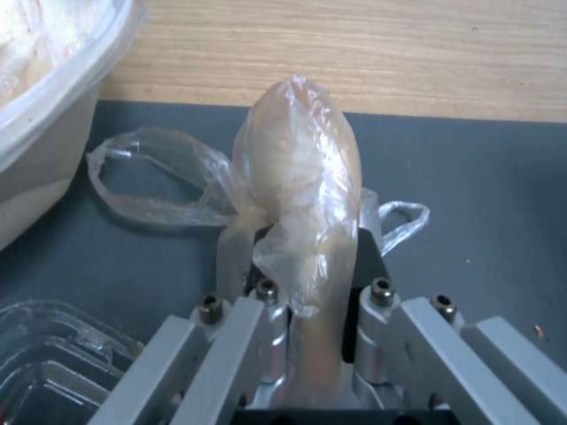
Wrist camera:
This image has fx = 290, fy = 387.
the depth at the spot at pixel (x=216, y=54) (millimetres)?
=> 233 millimetres
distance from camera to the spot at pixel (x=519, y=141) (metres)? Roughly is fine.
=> 0.22 metres
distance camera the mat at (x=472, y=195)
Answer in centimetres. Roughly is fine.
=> 19 centimetres
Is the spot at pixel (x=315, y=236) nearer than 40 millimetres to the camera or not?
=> No
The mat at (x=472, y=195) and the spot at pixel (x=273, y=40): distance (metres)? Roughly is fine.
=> 0.18 metres
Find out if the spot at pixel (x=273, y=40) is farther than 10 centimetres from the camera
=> Yes
